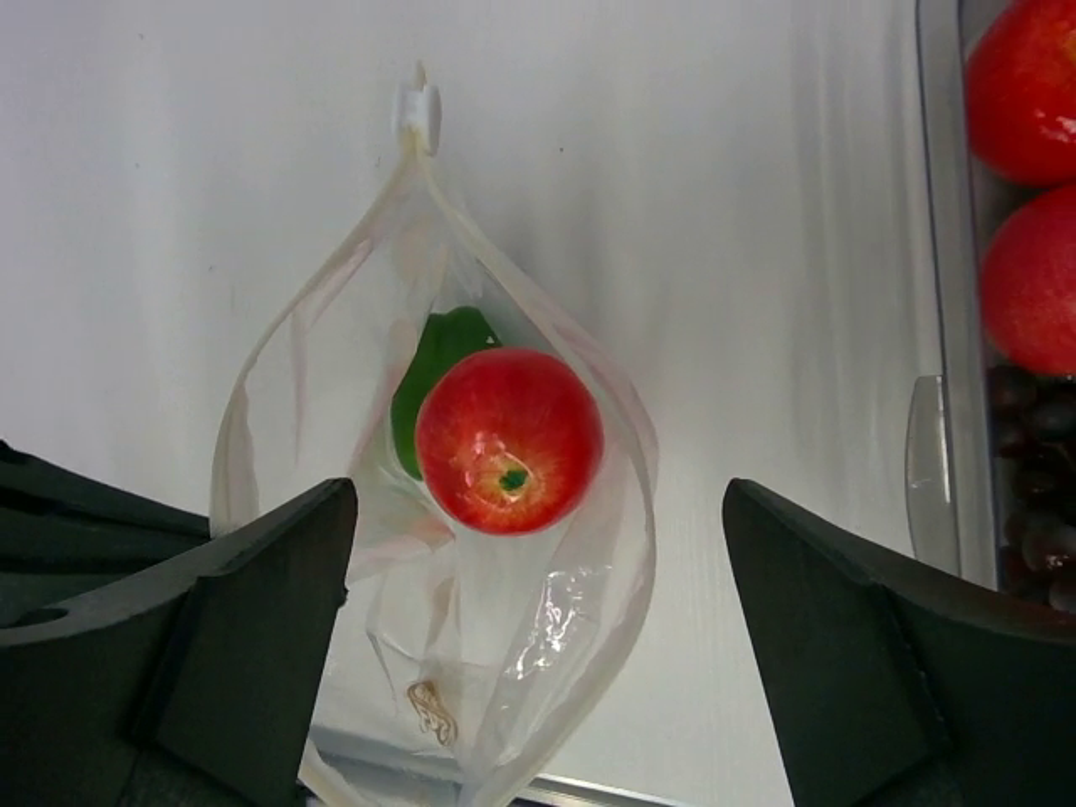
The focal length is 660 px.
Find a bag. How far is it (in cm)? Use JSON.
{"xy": [479, 643], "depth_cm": 42.3}
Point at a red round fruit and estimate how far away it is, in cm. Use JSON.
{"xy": [510, 437], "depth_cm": 23.5}
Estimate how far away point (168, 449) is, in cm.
51.3
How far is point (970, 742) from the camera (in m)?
0.065
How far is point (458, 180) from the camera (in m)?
0.395
